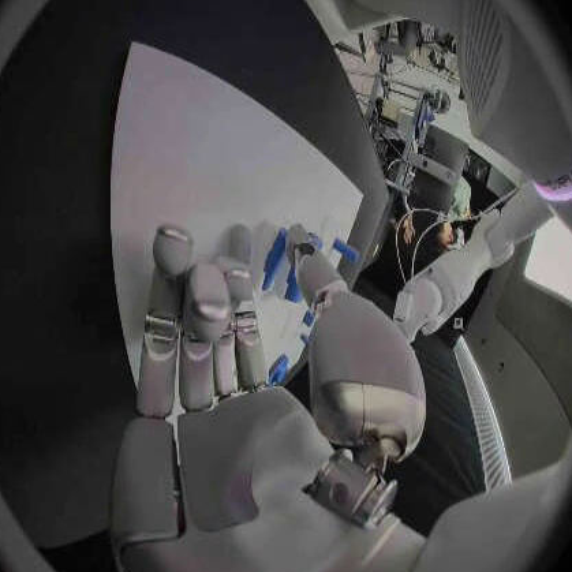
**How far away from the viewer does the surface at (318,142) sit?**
0.165 m

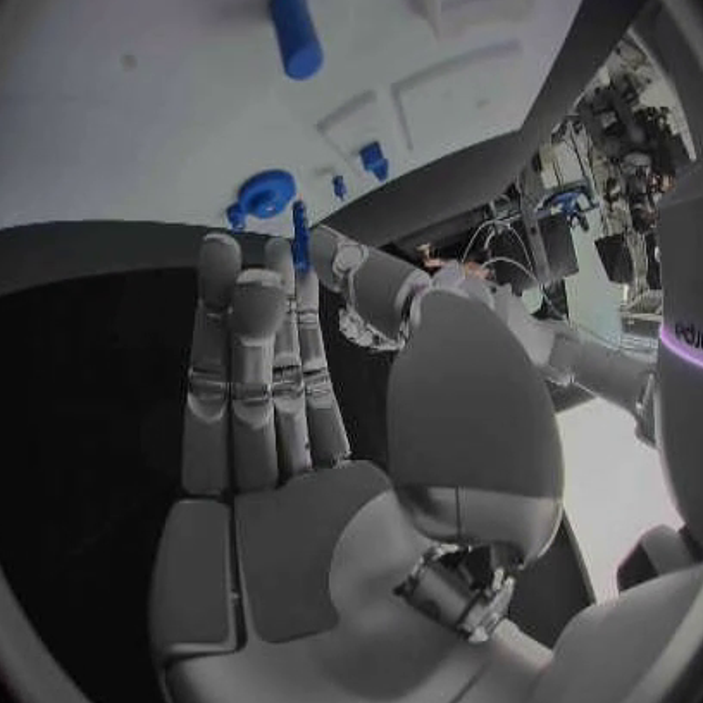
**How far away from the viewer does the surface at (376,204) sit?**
0.374 m

